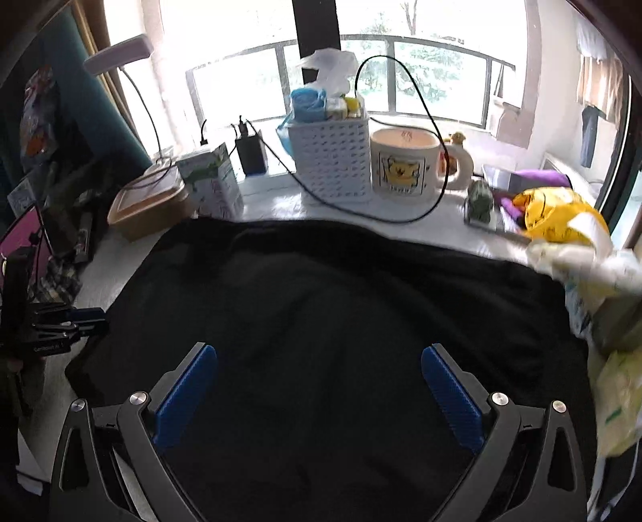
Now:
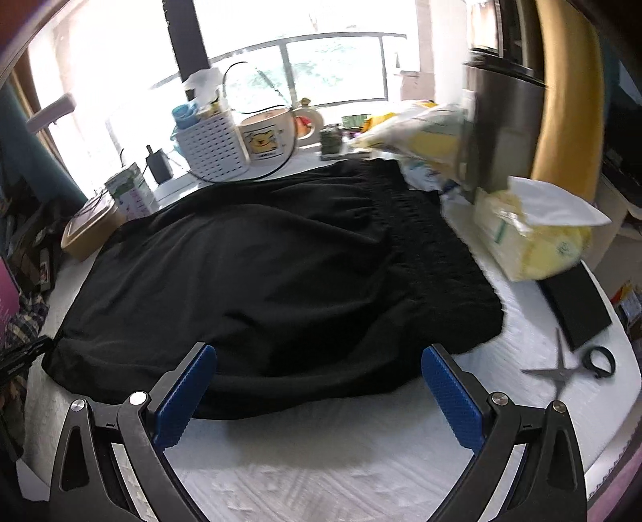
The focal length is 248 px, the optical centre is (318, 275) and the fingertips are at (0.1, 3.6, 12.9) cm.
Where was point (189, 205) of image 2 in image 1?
[297, 239]
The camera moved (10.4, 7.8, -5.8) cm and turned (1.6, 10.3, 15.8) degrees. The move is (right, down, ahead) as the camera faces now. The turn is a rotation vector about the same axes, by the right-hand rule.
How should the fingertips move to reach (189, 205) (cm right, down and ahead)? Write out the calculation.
Match in image 1: (297, 239)
Lens distortion: too large to triangulate
Depth ≈ 28.8 cm
Right of the camera ≈ -17.1 cm
Down from the camera ≈ -9.4 cm
From the fingertips = (right, down, depth) − fingertips = (-17.1, -9.4, 28.8) − (0.1, 3.6, 12.9) = (-17.2, -13.0, 15.9) cm
If I closed now, would that point be between the fingertips? no
